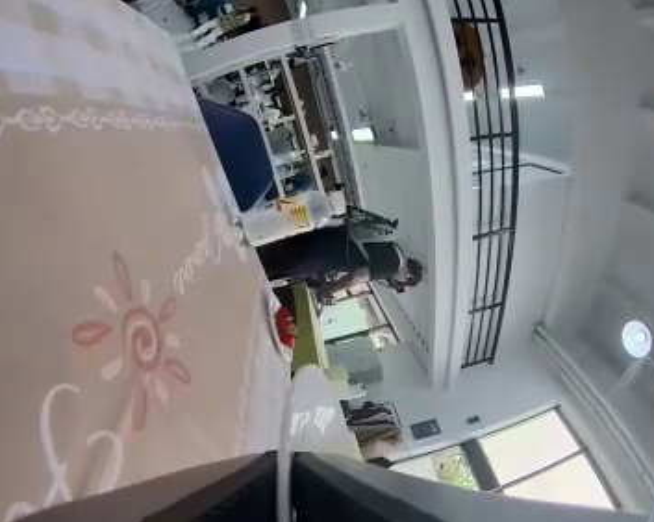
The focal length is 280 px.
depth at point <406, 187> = 3.944 meters
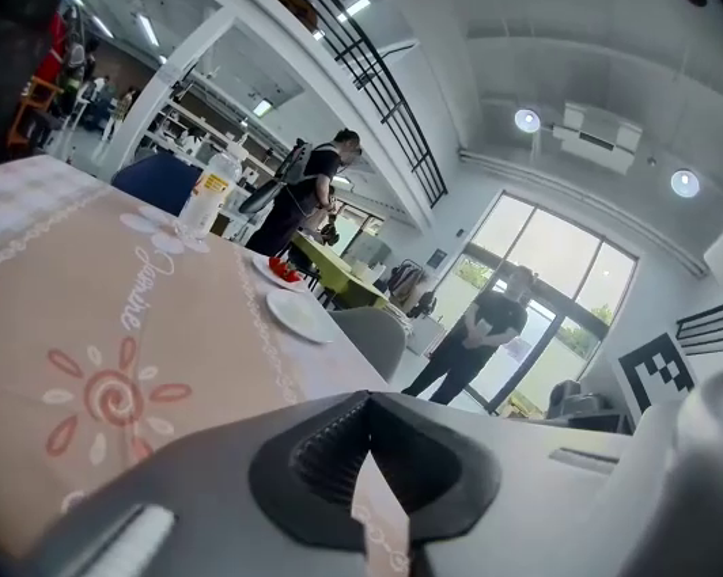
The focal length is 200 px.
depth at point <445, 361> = 1.520 meters
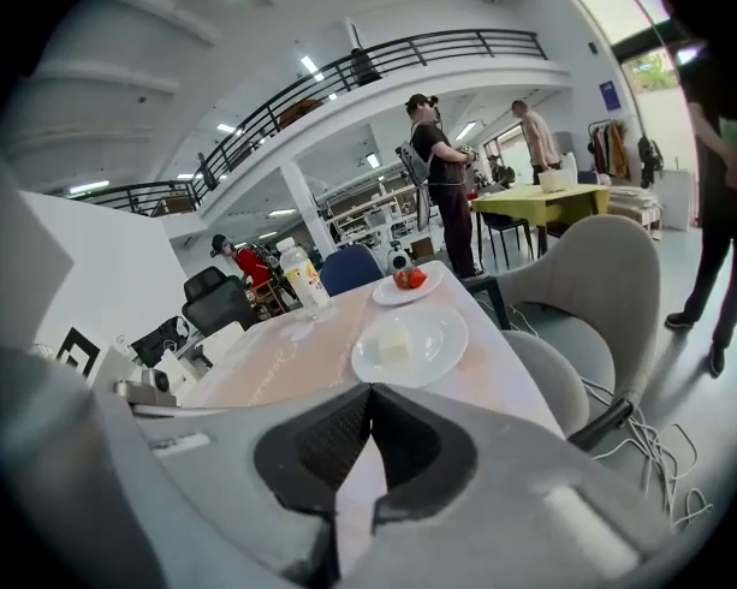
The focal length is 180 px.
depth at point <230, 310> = 1.217 meters
